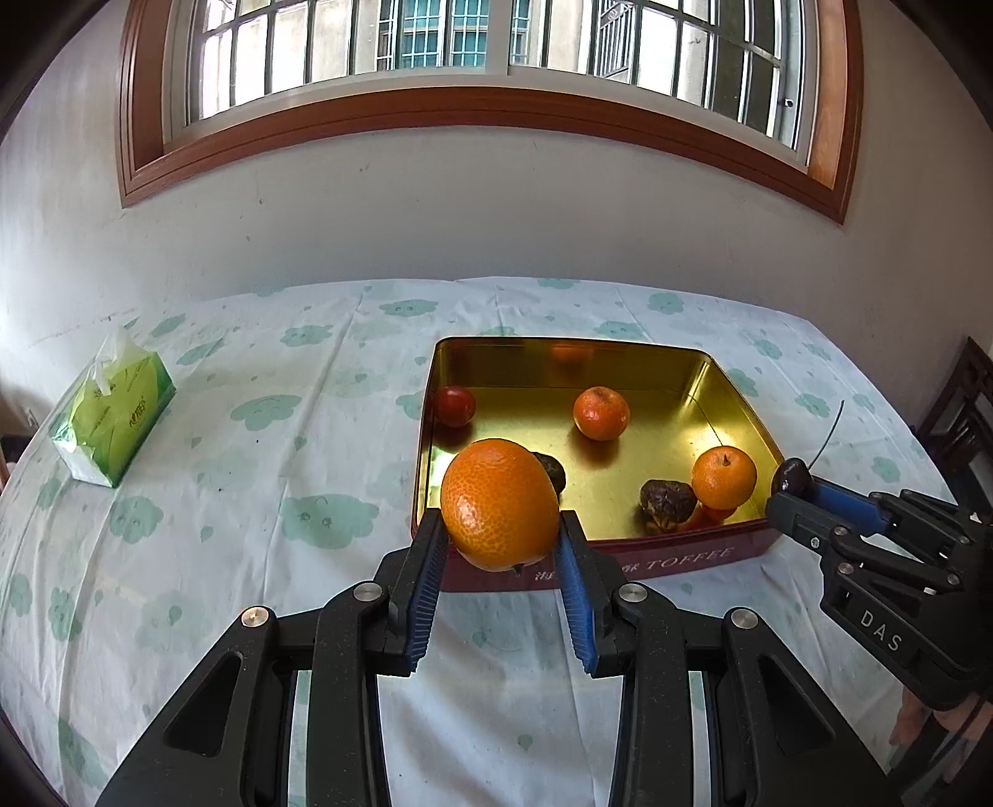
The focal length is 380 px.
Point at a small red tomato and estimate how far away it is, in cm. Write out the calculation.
Pixel: (453, 401)
Edge pixels: (454, 386), (454, 427)
Span in pixels = 427 − 386 = 41 px
True span ≈ 2.9 cm
Depth = focal length × true span ÷ span in pixels = 380 × 2.9 ÷ 41 = 26.9 cm
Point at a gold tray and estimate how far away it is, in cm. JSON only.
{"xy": [525, 385], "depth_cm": 32.3}
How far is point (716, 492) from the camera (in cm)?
19.6
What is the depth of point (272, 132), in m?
0.397
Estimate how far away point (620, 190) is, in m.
0.525
